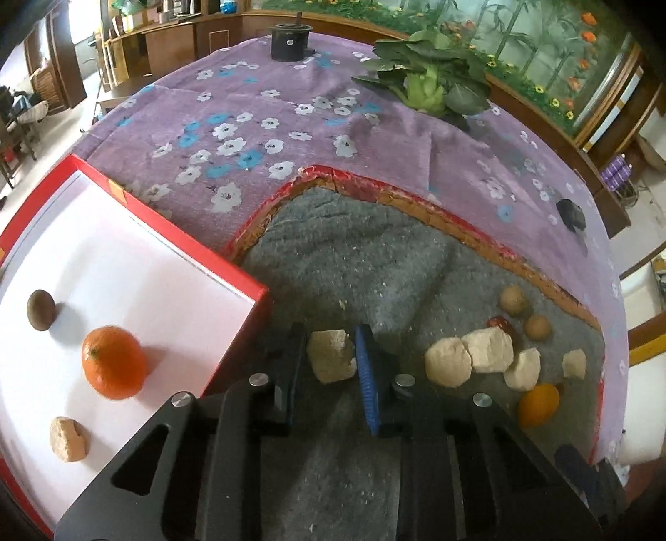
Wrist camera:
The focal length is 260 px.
- please estimate depth for the spot at pixel (366, 357)
Use a full sentence.
- The depth of the spot at pixel (366, 357) is 9.3 cm.
- Quick one: depth of the spot at pixel (310, 89)? Use a full sentence.
- The camera depth at the spot at pixel (310, 89) is 25.3 cm.
- Camera distance of the spot at pixel (385, 394)? Use a full sentence.
- The distance between the lens and the spot at pixel (385, 394) is 7.4 cm.
- Work out how far the spot at pixel (426, 70) is from the spot at pixel (544, 225). Use a full sentence.
- Between the spot at pixel (426, 70) and the spot at pixel (544, 225), the distance is 22.3 cm.
